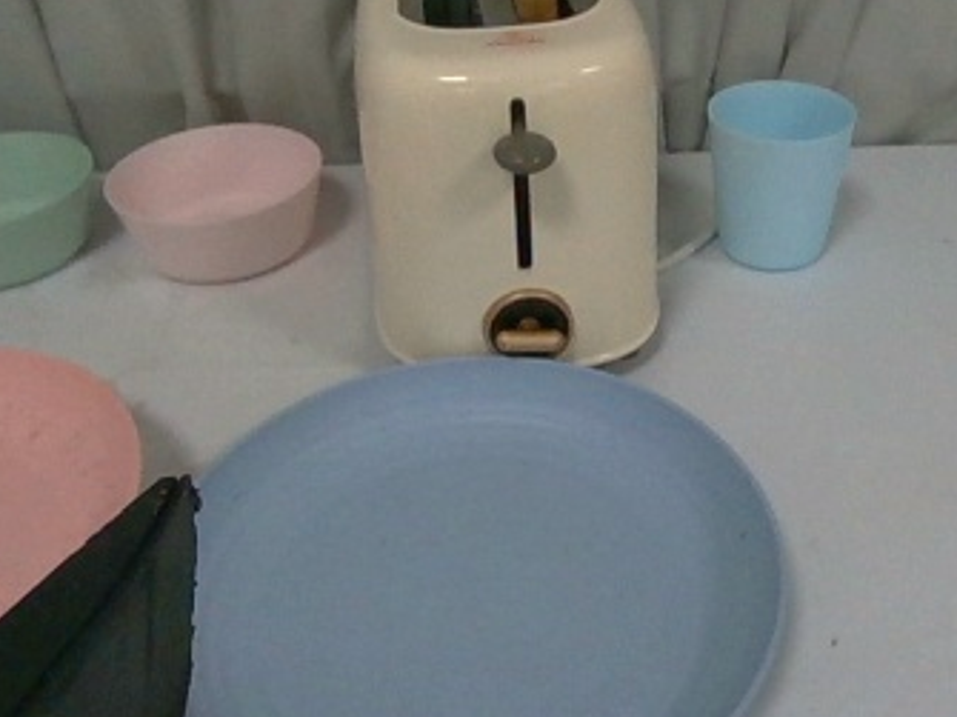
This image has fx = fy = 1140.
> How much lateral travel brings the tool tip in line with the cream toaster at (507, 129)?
1.6 centimetres to the left.
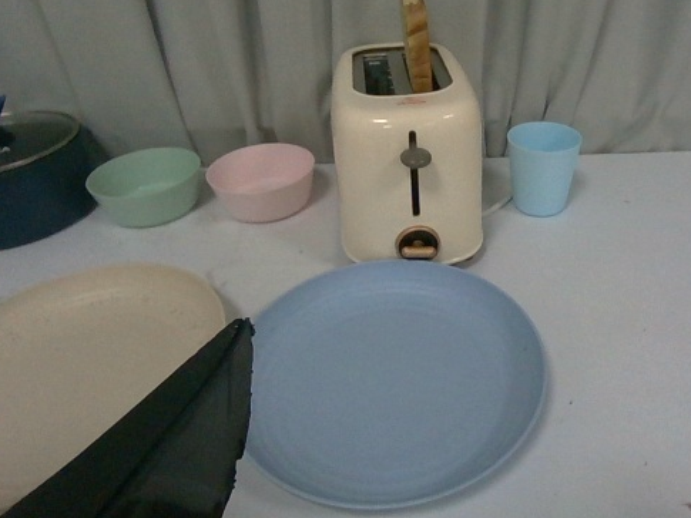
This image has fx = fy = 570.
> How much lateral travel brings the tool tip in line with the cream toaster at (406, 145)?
1.6 centimetres to the left.
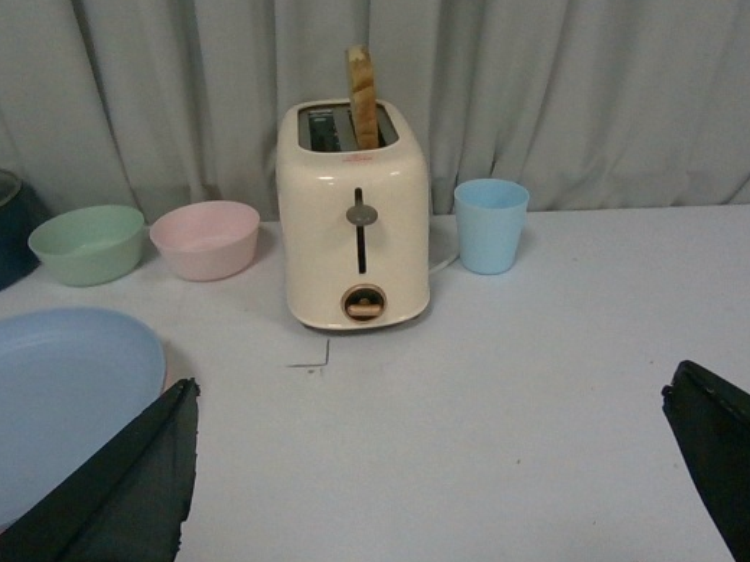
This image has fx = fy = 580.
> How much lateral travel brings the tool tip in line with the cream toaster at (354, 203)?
1.6 centimetres to the left.
